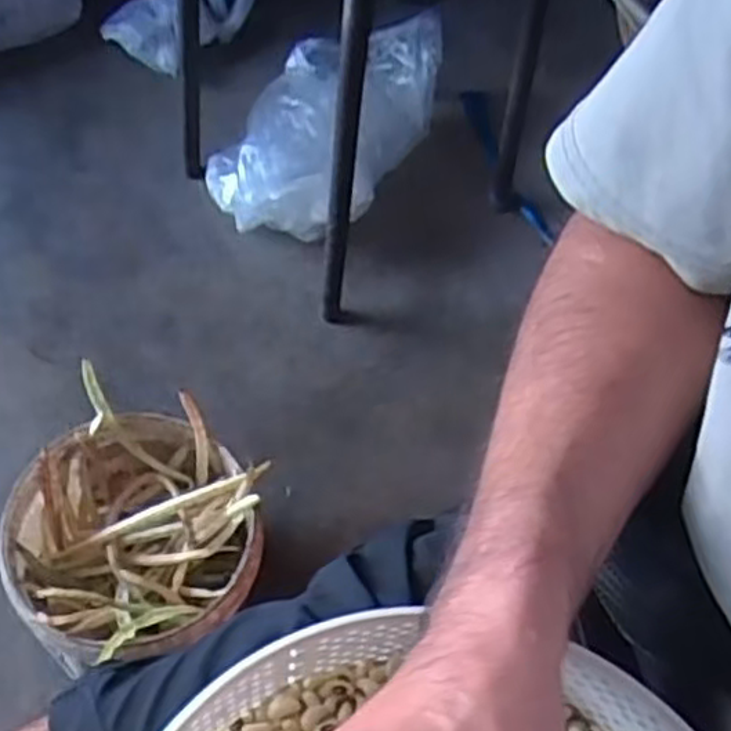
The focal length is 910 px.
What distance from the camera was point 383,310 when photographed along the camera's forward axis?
3.584 ft

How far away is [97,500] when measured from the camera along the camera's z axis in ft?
2.855

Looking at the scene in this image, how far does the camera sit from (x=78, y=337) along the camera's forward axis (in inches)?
40.59

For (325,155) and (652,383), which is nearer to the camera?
(652,383)

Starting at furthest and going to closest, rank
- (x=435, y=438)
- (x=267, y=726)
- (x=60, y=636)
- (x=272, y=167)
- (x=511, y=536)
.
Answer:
(x=272, y=167), (x=435, y=438), (x=60, y=636), (x=267, y=726), (x=511, y=536)

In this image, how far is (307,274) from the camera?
1111 millimetres

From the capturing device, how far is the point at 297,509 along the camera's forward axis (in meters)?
0.934

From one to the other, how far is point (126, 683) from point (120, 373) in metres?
0.621

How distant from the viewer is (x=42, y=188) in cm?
117.8

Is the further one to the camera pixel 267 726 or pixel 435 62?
pixel 435 62

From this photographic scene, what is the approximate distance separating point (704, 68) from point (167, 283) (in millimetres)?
844

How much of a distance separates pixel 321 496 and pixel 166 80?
729 mm

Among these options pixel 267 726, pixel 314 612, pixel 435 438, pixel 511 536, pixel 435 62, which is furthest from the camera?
pixel 435 62

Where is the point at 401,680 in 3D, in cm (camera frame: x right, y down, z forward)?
(1.1, 9.5, 27.0)

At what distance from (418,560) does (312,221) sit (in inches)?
27.90

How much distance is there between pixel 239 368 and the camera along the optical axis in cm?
100.5

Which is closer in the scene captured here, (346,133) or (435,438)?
(346,133)

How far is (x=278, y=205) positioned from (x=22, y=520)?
0.492 meters

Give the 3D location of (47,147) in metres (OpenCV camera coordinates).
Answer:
(-0.431, -0.295, 1.231)

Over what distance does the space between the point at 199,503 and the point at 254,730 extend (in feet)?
1.349

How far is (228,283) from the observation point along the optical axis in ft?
3.578

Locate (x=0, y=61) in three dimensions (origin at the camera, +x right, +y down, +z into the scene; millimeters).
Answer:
(-529, -439, 1319)

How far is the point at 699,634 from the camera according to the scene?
1.230 feet
